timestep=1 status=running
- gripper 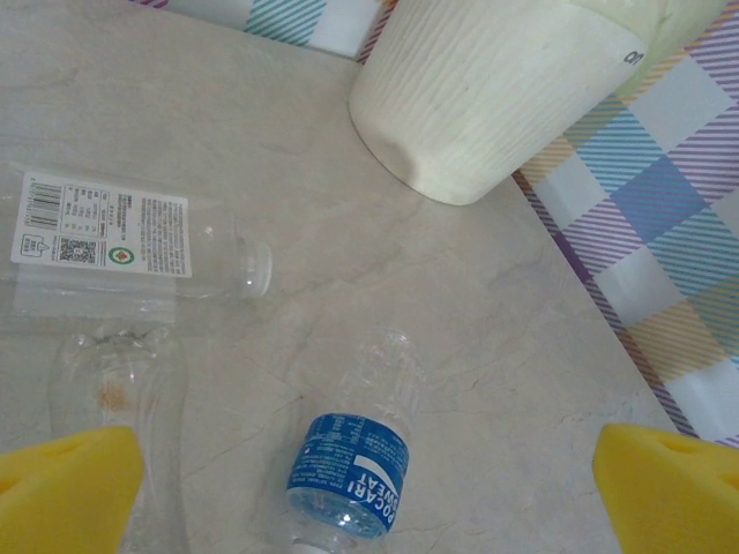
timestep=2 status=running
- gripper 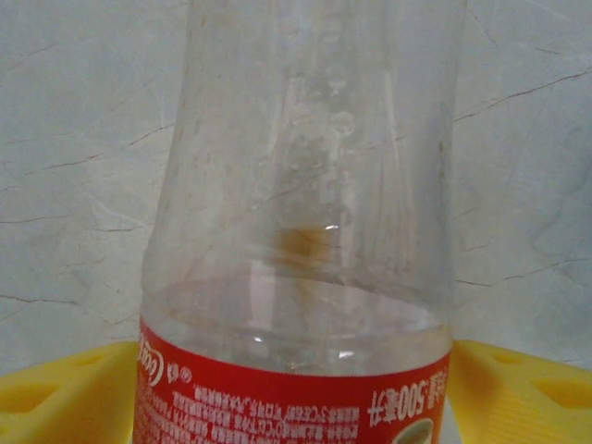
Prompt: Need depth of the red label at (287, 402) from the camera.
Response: The camera is 5.5 cm from the red label at (287, 402).

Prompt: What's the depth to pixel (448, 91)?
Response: Roughly 10.5 cm.

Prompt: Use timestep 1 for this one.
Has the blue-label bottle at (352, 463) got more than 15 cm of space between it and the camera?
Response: Yep.

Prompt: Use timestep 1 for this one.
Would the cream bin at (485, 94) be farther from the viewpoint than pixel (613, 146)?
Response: Nope.

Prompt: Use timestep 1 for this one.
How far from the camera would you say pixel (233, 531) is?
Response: Close to 24.7 cm.

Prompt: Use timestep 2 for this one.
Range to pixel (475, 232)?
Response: 10.7 cm.

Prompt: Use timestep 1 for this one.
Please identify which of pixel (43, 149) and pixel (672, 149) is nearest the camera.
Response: Pixel (43, 149) is in front.

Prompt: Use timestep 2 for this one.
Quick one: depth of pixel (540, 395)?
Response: 6.3 cm or so.

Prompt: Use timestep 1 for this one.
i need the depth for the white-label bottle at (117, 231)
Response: About 25.1 cm from the camera.

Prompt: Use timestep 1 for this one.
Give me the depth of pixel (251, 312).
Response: Close to 32.7 cm.

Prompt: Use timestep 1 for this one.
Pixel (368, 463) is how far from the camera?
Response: That's 24.1 cm.

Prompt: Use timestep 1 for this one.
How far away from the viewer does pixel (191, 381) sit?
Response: Around 27.8 cm.

